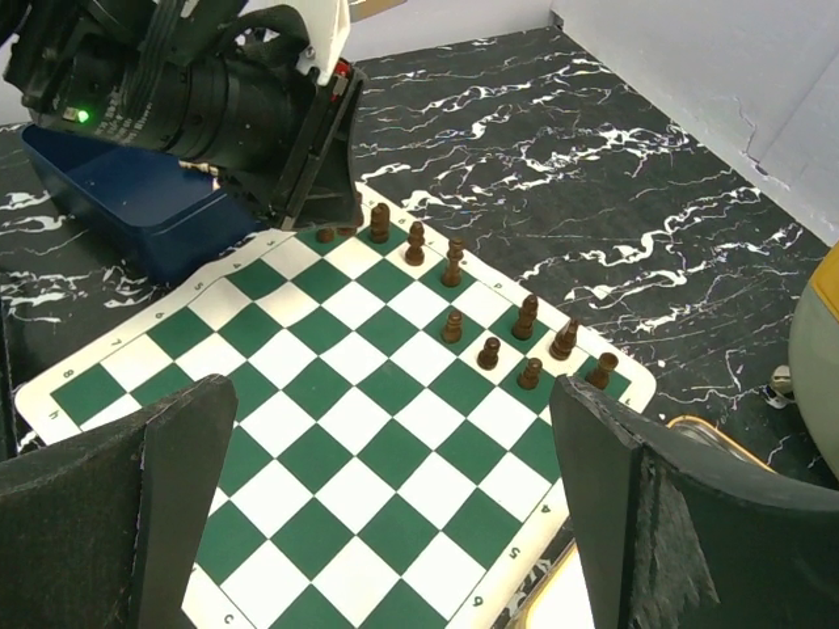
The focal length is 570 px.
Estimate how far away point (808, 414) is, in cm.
39.1
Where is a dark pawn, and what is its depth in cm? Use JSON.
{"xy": [527, 311], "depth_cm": 42.9}
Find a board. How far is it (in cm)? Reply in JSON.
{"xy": [388, 511], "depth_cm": 35.8}
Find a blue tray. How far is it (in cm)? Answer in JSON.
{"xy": [150, 203], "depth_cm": 51.0}
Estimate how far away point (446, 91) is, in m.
0.66
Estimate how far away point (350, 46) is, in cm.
71.1
